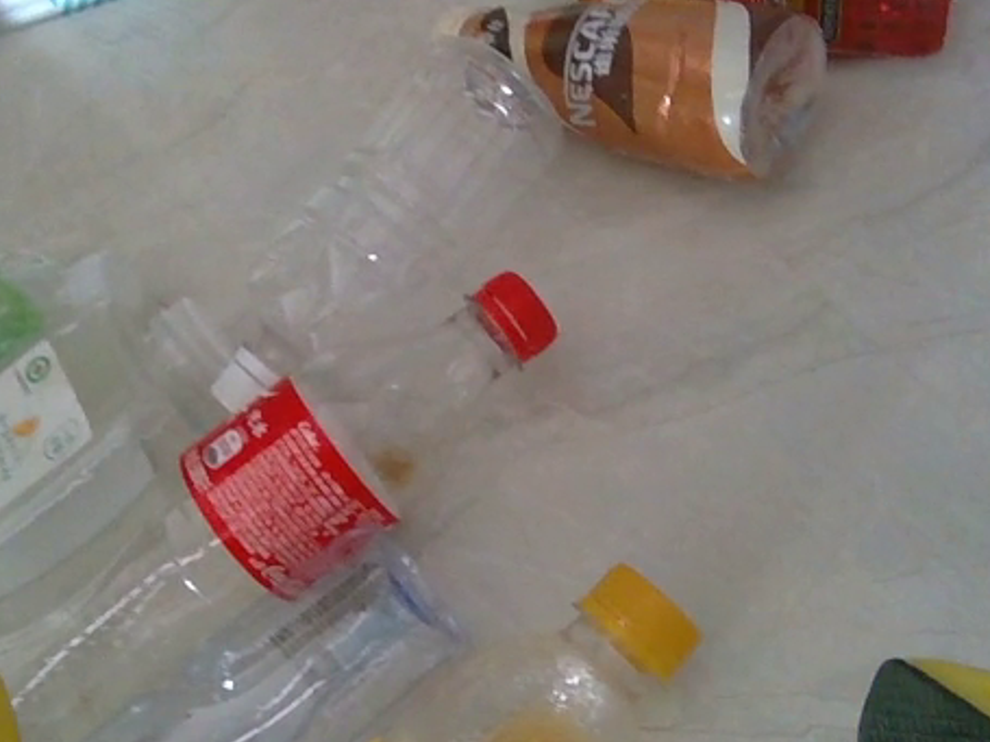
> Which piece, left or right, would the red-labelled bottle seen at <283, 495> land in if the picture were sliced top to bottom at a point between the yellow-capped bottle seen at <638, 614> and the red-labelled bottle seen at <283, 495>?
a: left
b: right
a
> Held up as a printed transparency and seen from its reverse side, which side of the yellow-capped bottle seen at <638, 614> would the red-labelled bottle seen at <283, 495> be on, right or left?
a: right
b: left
a
